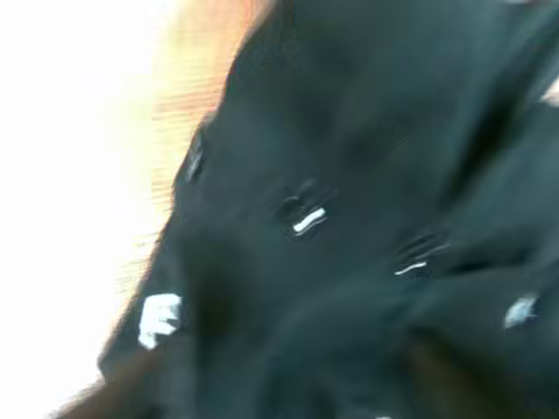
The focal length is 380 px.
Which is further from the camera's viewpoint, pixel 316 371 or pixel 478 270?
pixel 478 270

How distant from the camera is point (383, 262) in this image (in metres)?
0.18

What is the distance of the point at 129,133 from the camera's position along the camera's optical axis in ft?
0.45

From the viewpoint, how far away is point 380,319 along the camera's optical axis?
192 mm

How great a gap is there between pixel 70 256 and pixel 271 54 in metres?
0.10

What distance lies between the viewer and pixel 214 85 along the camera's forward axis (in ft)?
0.47

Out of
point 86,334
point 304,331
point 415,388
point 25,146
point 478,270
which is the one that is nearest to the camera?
point 415,388

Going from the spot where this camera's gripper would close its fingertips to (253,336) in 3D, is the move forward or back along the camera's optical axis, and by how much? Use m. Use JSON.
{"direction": "forward", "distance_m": 0.072}

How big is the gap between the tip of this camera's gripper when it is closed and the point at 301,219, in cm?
7.4

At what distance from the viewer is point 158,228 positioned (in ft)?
0.49

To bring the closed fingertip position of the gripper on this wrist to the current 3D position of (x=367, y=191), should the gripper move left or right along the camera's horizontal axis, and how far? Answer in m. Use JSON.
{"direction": "right", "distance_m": 0.035}

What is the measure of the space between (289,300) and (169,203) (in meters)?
0.07

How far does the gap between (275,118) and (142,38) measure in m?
0.05

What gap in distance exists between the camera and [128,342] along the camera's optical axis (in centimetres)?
15.4

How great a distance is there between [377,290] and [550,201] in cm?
12.4

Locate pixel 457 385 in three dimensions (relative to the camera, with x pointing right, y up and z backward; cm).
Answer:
(3.1, -3.1, -6.3)

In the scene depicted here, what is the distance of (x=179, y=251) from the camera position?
0.15m

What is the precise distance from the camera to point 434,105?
17.1cm

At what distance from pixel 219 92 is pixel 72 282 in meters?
0.09

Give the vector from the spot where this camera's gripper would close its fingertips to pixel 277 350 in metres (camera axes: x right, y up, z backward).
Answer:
(-0.005, -0.031, -0.080)

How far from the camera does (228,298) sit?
158 millimetres

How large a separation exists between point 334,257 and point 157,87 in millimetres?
102

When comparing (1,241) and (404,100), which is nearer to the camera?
(1,241)

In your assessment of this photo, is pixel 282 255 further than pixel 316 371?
No

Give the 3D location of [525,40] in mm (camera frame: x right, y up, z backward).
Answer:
(121, 84, -178)

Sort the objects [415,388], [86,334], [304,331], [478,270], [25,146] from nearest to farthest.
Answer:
1. [415,388]
2. [25,146]
3. [86,334]
4. [304,331]
5. [478,270]

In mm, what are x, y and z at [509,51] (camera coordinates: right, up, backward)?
(113, 77, -177)
